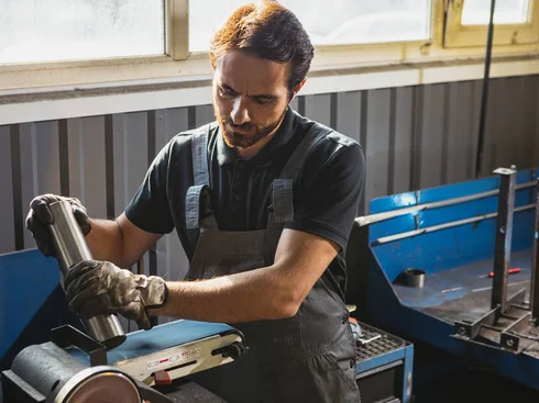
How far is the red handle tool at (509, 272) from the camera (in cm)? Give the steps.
Opposite edges: (487, 275), (521, 269)
Physical size parallel to the image plane ≈ 14.0 cm
Apparent size = √((521 − 487)² + (275 − 269)²) = 35 px
Focal length ≈ 850 px
Depth = focal length × physical size ÷ apparent size = 850 × 14.0 ÷ 35 = 340.0 cm
